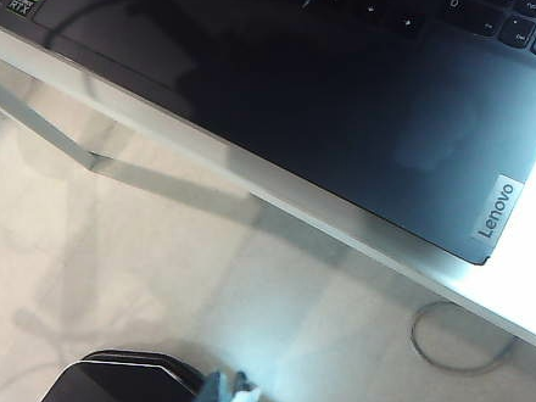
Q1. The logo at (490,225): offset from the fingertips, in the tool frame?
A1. 3.9 inches right, 2.7 inches down and 5.0 inches forward

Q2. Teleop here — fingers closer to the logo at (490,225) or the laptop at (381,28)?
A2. The logo

